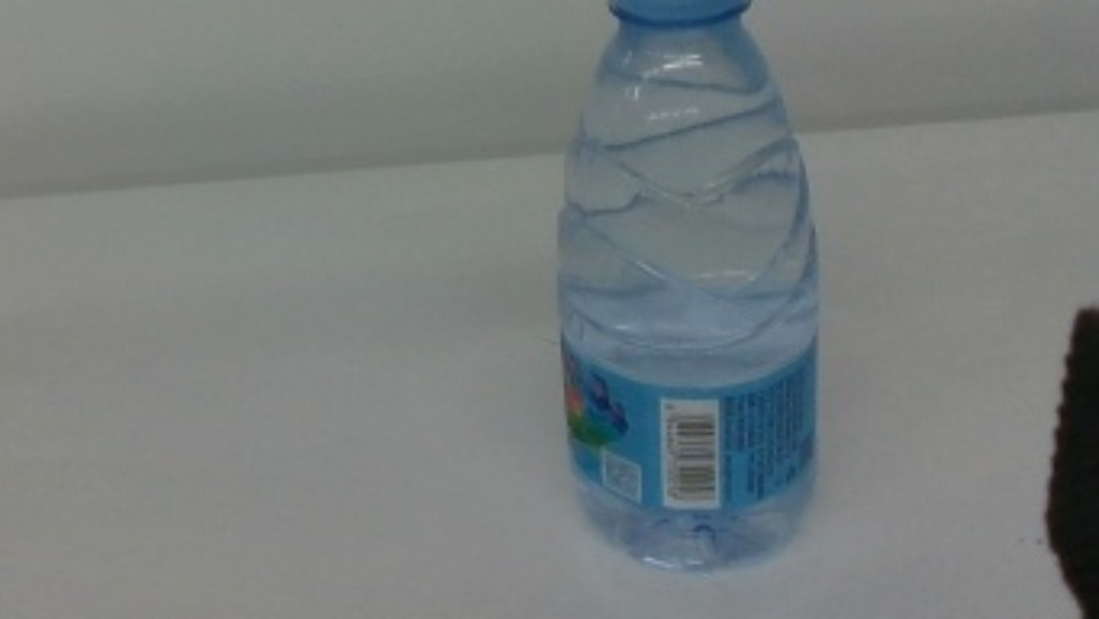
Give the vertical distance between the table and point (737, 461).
approximately 0.047 meters
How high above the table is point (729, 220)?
approximately 0.108 meters
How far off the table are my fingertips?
approximately 0.197 meters
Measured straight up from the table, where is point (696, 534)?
approximately 0.021 meters
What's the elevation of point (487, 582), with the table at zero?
approximately 0.000 meters
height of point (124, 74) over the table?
approximately 0.025 meters
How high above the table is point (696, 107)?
approximately 0.134 meters
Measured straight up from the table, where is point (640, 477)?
approximately 0.041 meters
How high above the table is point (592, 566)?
approximately 0.000 meters
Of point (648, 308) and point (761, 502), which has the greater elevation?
point (648, 308)
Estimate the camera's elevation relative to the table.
approximately 0.276 meters
